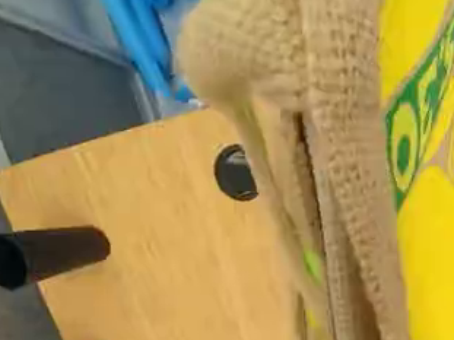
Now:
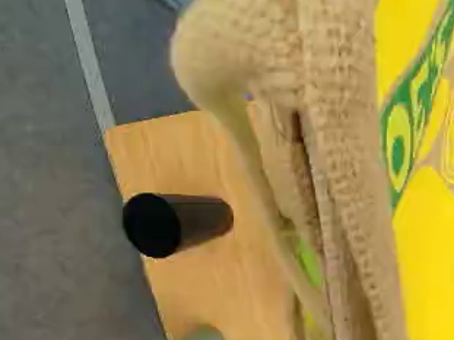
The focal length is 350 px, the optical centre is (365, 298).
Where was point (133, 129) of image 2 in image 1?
[14, 169]
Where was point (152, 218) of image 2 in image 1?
[14, 251]
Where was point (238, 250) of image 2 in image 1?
[121, 273]
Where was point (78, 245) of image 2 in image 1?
out of view
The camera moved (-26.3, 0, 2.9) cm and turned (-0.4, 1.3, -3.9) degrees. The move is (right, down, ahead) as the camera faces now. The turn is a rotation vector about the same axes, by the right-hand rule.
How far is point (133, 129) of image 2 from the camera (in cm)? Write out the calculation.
Match in image 1: (14, 169)
Lens distortion: too large to triangulate
Depth by eye ≈ 60.7 cm
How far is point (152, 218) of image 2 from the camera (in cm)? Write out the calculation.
Match in image 1: (14, 251)
Lens distortion: too large to triangulate
Depth by eye ≈ 51.9 cm
